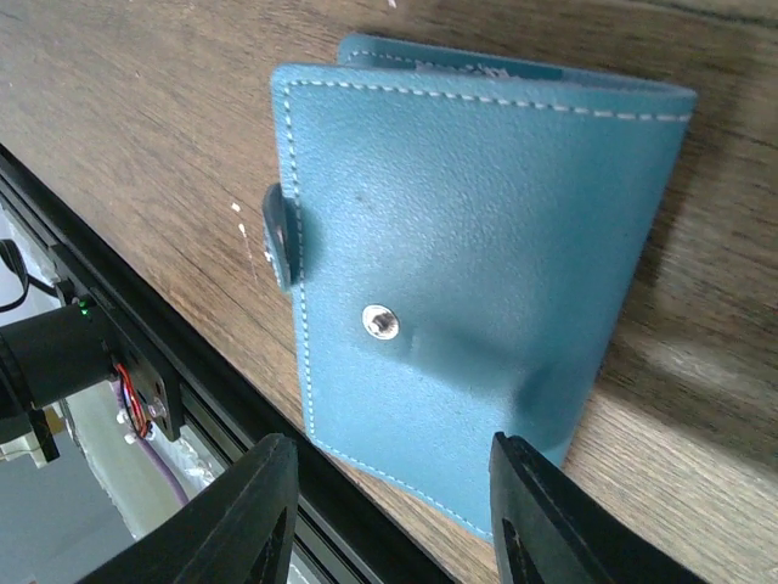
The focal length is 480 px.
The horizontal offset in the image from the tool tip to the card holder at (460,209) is 1.1 centimeters right.
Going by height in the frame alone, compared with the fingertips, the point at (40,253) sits higher.
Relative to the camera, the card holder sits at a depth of 8.3 centimeters.
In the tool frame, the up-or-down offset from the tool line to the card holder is 4.9 centimeters up.
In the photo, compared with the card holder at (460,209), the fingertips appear lower.
